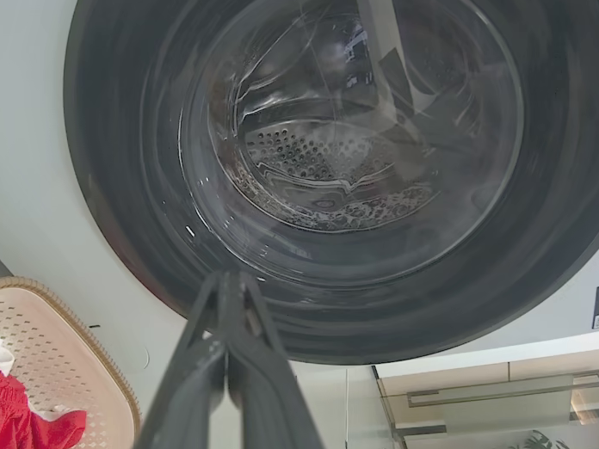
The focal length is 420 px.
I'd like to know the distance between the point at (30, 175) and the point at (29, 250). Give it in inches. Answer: The estimated distance from the point at (29, 250) to the point at (30, 175) is 4.0 inches.
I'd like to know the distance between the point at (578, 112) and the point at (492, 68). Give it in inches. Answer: The estimated distance from the point at (492, 68) to the point at (578, 112) is 2.7 inches.
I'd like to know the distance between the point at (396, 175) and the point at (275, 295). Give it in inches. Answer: The estimated distance from the point at (275, 295) to the point at (396, 175) is 7.0 inches.
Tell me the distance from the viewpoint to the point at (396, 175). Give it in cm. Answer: Seen from the camera, the point at (396, 175) lies at a depth of 44.8 centimetres.
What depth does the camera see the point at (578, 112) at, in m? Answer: The depth of the point at (578, 112) is 0.352 metres.
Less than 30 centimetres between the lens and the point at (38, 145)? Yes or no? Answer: no
